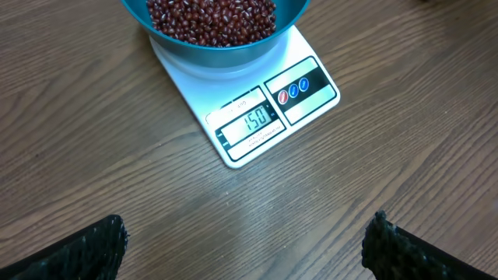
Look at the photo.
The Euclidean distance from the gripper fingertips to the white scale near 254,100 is 7in.
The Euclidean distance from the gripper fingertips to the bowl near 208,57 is 6in.
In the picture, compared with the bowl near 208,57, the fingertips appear lower.
